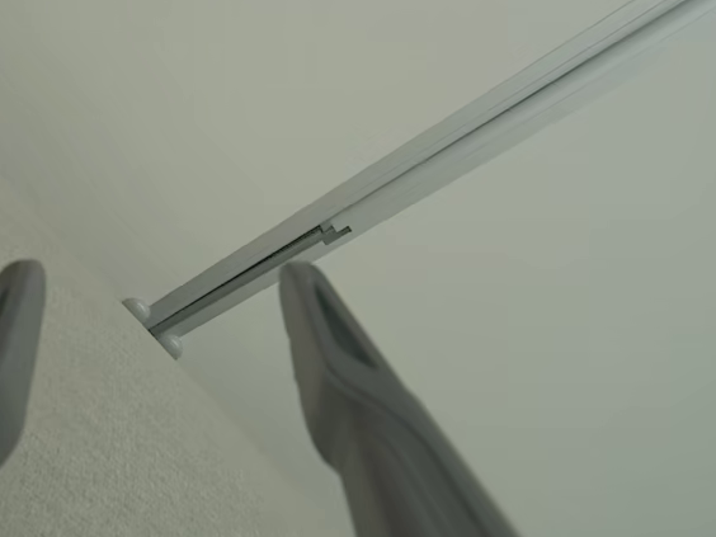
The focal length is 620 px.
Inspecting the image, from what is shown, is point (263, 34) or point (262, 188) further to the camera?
point (262, 188)

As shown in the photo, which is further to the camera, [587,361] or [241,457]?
[587,361]

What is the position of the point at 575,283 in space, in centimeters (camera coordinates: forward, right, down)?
(84.5, 25.3, 1.7)

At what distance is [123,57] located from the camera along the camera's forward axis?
0.603m

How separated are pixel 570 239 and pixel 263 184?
1.200 feet

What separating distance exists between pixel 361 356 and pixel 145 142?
0.629 m

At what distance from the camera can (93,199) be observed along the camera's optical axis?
0.670 m

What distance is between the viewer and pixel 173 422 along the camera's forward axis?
406 mm

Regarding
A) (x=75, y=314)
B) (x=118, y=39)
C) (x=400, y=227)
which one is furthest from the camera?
(x=400, y=227)

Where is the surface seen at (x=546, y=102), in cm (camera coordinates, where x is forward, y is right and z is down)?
(72.8, 19.4, -17.8)

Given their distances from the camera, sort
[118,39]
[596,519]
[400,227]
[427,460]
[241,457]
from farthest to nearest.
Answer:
1. [596,519]
2. [400,227]
3. [118,39]
4. [241,457]
5. [427,460]

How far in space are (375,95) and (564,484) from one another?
652 mm

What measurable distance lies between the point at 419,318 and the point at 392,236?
0.400 ft

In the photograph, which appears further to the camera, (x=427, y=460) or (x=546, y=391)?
(x=546, y=391)

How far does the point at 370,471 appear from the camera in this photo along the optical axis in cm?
7.6

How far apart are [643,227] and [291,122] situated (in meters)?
0.430

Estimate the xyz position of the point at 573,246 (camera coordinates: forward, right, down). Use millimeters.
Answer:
(819, 243, -27)

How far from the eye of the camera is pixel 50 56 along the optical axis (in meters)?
0.586

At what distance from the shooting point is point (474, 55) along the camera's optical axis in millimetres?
685

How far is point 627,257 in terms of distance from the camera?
83.9 centimetres

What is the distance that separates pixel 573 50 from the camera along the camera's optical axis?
0.708 m

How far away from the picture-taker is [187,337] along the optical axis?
792 millimetres

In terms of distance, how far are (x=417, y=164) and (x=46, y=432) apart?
0.543 meters
